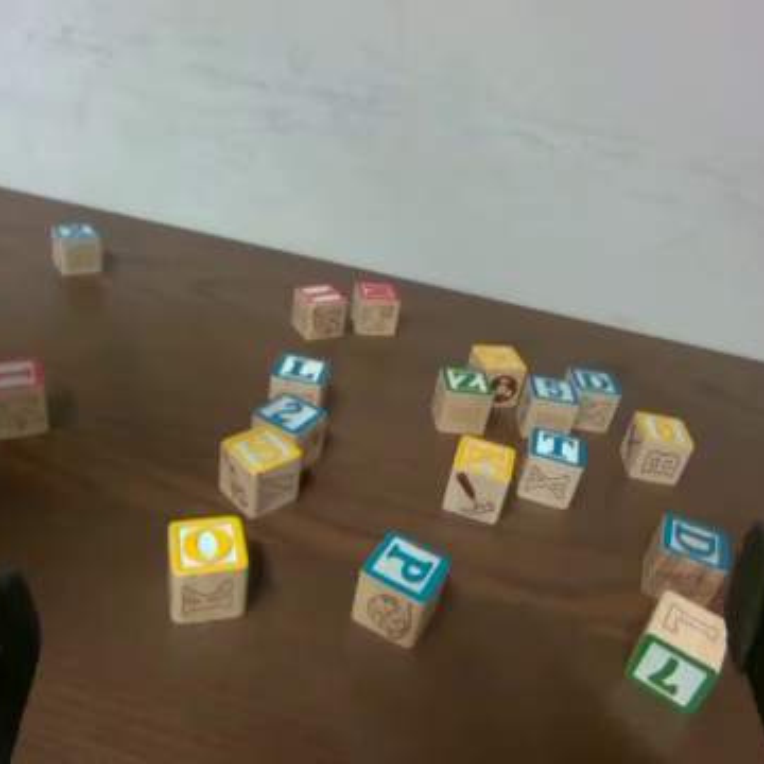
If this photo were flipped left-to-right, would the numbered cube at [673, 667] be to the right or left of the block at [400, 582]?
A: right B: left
B
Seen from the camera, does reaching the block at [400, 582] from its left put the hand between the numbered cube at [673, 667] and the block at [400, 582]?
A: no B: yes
A
